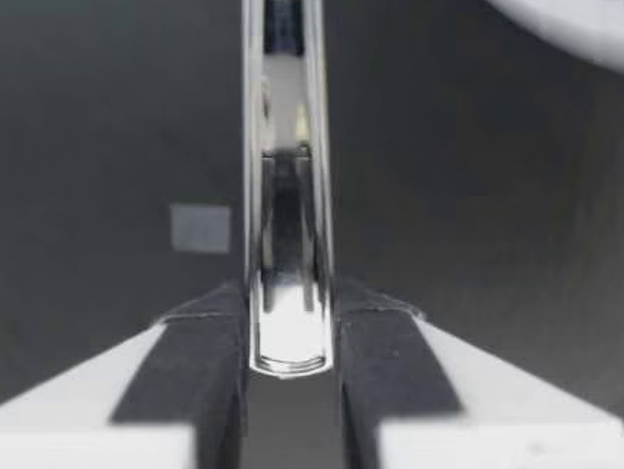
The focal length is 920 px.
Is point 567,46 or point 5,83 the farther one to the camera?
point 5,83

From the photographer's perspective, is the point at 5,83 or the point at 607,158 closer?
the point at 607,158

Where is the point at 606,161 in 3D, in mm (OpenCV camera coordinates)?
(100, -25, 312)

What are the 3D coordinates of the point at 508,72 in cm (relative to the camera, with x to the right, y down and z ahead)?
(6.8, -5.6, 32.0)

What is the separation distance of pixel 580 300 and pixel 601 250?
0.76 inches

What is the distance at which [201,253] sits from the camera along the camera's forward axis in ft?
1.191

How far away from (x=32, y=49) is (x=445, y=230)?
0.590ft

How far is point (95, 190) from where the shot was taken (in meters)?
0.373

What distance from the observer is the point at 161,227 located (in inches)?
14.45

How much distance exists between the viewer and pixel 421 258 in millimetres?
341

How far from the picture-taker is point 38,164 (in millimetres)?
381

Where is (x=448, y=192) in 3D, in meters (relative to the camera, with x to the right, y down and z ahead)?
(0.049, -0.015, 0.334)

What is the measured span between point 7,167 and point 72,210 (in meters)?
0.035

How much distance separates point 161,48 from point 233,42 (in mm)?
30

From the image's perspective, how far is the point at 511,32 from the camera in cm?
31.8

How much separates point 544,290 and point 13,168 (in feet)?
0.728

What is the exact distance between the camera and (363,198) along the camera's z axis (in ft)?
1.138

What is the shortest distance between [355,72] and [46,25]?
0.411 ft

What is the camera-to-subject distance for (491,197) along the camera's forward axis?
1.077 feet

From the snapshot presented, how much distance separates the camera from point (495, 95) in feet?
1.060
